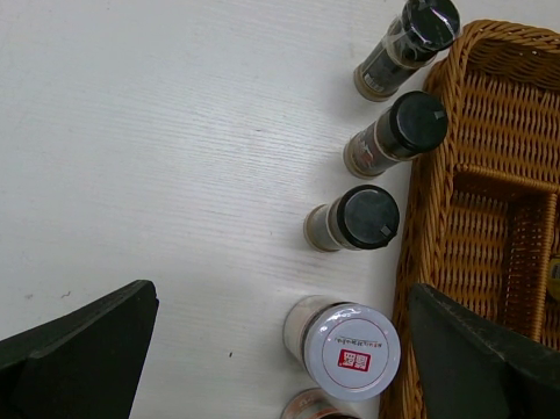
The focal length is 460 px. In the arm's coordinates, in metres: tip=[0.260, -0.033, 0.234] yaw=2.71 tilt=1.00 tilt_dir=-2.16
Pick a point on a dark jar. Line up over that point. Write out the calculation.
Dark jar: at (426, 27)
Spot straight below the gripper: (226, 286)
Offset right in the image ≈ 0.117 m
Offset up in the image ≈ 0.169 m
Image right, in the arm's axes = (cos(yaw), sin(yaw)) = (cos(2.71), sin(2.71)) = (-0.908, 0.418)
Image up, in the arm's axes = (-sin(yaw), cos(yaw)) = (-0.418, -0.908)
Move = offset right × image right + offset up × image up = 0.117 × (-0.908, 0.418) + 0.169 × (-0.418, -0.908) = (-0.177, -0.105) m
New position = tip + move = (0.260, -0.033) + (-0.177, -0.105) = (0.083, -0.138) m
Distance to move = √((-0.177)² + (-0.105)²) = 0.206 m
Lined up before the move (within 0.02 m)? 0.206 ≥ 0.02, so no
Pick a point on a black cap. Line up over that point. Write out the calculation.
Black cap: at (367, 214)
Spot straight below the gripper: (226, 286)
Offset right in the image ≈ 0.077 m
Offset up in the image ≈ 0.045 m
Image right, in the arm's axes = (cos(yaw), sin(yaw)) = (cos(2.71), sin(2.71)) = (-0.908, 0.418)
Image up, in the arm's axes = (-sin(yaw), cos(yaw)) = (-0.418, -0.908)
Move = offset right × image right + offset up × image up = 0.077 × (-0.908, 0.418) + 0.045 × (-0.418, -0.908) = (-0.089, -0.009) m
New position = tip + move = (0.260, -0.033) + (-0.089, -0.009) = (0.171, -0.042) m
Distance to move = √((-0.089)² + (-0.009)²) = 0.089 m
Lined up before the move (within 0.02 m)? 0.089 ≥ 0.02, so no
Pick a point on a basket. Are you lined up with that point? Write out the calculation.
Basket: at (553, 161)
Spot straight below the gripper: (226, 286)
Offset right in the image ≈ 0.300 m
Offset up in the image ≈ 0.117 m
Image right, in the arm's axes = (cos(yaw), sin(yaw)) = (cos(2.71), sin(2.71)) = (-0.908, 0.418)
Image up, in the arm's axes = (-sin(yaw), cos(yaw)) = (-0.418, -0.908)
Move = offset right × image right + offset up × image up = 0.300 × (-0.908, 0.418) + 0.117 × (-0.418, -0.908) = (-0.321, 0.019) m
New position = tip + move = (0.260, -0.033) + (-0.321, 0.019) = (-0.061, -0.014) m
Distance to move = √((-0.321)² + 0.019²) = 0.322 m
Lined up (within 0.02 m)? 0.322 ≥ 0.02, so no
